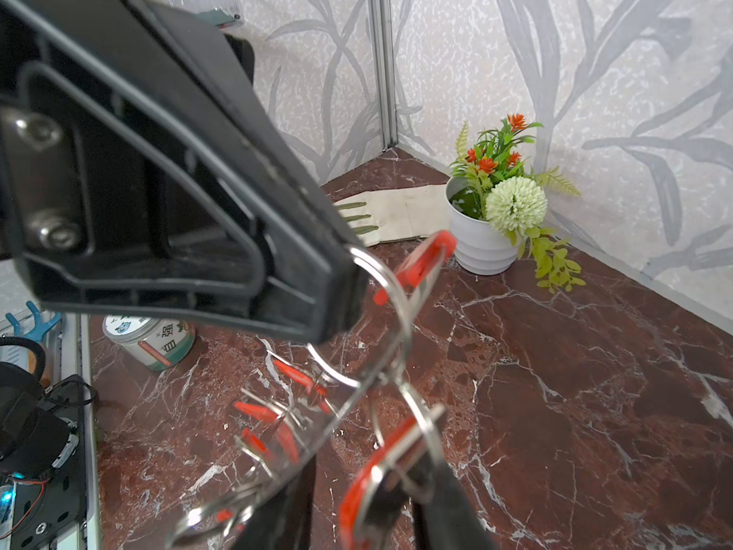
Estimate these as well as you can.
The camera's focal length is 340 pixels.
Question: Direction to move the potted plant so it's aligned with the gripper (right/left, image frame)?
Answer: left

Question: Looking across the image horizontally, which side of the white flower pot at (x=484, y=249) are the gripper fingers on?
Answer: left

